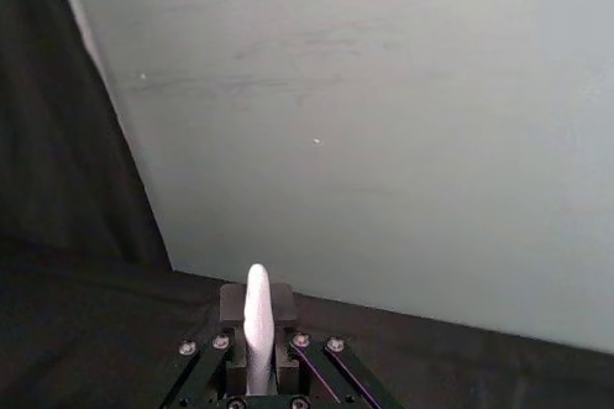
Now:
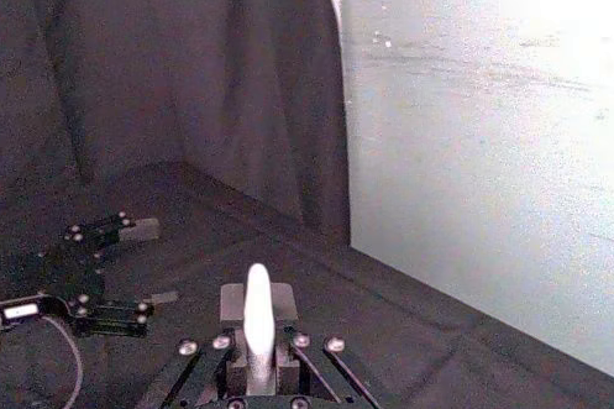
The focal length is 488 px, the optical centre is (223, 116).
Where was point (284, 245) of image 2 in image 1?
[73, 282]
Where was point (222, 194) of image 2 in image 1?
[19, 253]
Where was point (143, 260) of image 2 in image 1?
out of view
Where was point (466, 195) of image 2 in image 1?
[237, 188]
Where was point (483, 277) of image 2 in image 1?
[269, 250]
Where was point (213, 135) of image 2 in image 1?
[6, 197]
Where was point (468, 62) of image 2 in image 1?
[205, 79]
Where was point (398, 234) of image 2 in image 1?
[201, 236]
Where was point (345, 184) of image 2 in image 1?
[146, 207]
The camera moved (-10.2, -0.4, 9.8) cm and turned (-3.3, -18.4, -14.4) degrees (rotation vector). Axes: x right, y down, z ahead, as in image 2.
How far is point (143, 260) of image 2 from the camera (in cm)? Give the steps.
Same point in image 1: out of view, so can't triangulate
Depth ~ 59.6 cm
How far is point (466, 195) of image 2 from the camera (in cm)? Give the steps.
Same point in image 1: (237, 188)
Lens distortion: small
Without the rotation = (237, 188) rotated by (3.3, 18.4, 14.4) degrees = (382, 185)
Disparity in x = 382 - 466 = -84 px
Pixels from centre = 382 - 223 = 159 px
Depth = (focal length * move right - pixels from centre * move ahead) / disparity = (488 * (-10.2) - 159 * 9.8) / (-84) = (-4977.6 - 1558.2) / (-84) = -6535.8 / (-84) = 77.8 cm
